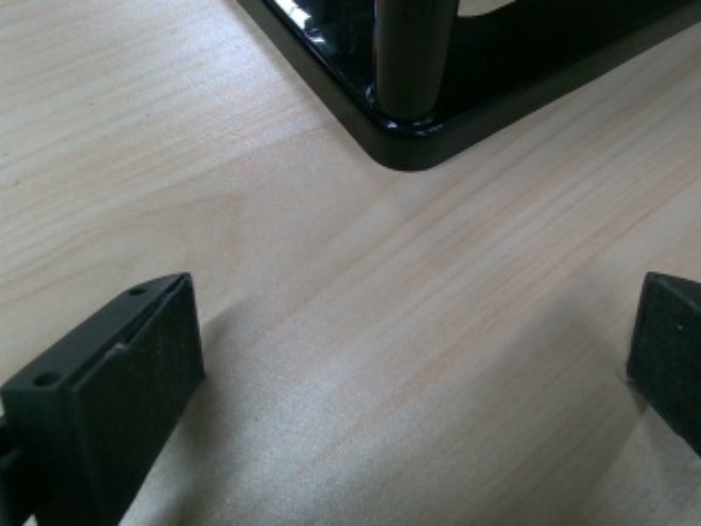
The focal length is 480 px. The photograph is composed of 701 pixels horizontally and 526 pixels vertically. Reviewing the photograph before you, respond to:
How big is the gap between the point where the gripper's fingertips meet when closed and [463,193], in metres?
0.029

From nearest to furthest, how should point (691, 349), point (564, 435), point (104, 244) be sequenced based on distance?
point (691, 349) → point (564, 435) → point (104, 244)

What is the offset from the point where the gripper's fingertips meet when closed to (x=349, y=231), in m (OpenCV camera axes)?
(-0.014, -0.015, 0.001)

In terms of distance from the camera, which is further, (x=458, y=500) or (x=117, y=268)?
(x=117, y=268)

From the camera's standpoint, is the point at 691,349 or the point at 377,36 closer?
the point at 691,349

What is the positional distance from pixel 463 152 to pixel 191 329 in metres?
0.081

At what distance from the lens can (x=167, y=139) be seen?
12.8 cm

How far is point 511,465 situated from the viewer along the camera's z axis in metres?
0.090

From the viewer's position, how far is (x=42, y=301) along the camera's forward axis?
0.355 ft

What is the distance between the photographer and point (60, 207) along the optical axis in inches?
4.70

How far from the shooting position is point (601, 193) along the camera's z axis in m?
0.117

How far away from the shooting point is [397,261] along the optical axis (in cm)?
11.0

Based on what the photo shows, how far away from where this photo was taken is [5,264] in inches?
4.43

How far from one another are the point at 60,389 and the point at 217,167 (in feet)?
0.258

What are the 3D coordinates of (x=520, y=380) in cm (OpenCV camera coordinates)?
(3.5, 2.4, 9.7)

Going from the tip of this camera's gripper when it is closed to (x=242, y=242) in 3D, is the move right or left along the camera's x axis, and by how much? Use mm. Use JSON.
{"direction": "left", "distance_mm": 39}

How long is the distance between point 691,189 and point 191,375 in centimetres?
12.6

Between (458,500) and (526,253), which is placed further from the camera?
(526,253)

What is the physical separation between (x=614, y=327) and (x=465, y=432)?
4.1 cm

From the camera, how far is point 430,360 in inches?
3.92

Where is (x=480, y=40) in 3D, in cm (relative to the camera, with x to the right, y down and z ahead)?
(3.5, -6.0, 12.7)

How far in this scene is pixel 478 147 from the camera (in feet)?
0.409

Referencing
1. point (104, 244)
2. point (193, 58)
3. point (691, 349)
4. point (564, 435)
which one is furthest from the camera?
point (193, 58)

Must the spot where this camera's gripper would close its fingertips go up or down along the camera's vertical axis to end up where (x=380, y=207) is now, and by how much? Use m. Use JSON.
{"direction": "up", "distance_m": 0.021}

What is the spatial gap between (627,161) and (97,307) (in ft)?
0.442

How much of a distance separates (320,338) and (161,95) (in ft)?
0.281

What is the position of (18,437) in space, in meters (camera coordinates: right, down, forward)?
(-0.039, 0.020, 0.056)
